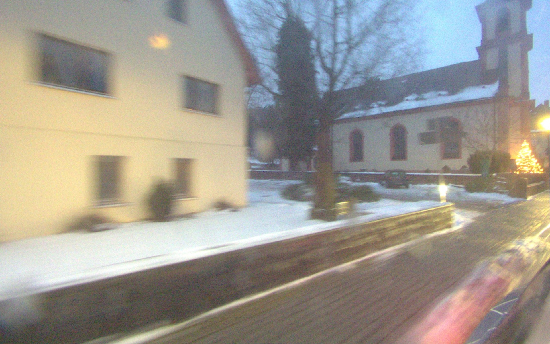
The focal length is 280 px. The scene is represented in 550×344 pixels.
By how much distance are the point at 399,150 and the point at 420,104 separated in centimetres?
566

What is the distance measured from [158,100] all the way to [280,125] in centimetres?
2780

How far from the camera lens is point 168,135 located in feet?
28.8

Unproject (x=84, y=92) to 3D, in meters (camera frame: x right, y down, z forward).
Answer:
(-4.64, -1.82, 7.05)

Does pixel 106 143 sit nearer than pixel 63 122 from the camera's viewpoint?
No

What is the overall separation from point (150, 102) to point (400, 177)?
61.9 feet

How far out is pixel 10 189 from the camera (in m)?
5.99

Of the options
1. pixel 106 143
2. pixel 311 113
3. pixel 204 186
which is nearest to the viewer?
pixel 106 143

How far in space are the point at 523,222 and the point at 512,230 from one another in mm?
1484

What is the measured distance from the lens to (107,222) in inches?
286

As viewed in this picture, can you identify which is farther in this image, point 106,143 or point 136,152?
point 136,152

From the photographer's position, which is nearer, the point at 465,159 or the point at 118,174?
the point at 118,174

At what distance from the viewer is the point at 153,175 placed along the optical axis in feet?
27.4

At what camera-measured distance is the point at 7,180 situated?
5964 millimetres

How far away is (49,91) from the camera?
656 centimetres

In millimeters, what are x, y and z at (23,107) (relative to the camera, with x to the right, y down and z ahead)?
(-5405, -1279, 6200)

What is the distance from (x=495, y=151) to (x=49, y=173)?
2866 centimetres

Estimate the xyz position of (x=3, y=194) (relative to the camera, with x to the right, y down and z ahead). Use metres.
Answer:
(-5.58, 0.52, 5.92)

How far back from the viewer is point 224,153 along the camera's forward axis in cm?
1042

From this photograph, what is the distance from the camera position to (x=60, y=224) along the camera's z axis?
21.8 ft

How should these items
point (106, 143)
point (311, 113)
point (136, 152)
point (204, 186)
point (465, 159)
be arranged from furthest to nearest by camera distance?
point (465, 159), point (311, 113), point (204, 186), point (136, 152), point (106, 143)

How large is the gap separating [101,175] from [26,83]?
249cm

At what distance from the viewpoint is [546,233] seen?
665 cm
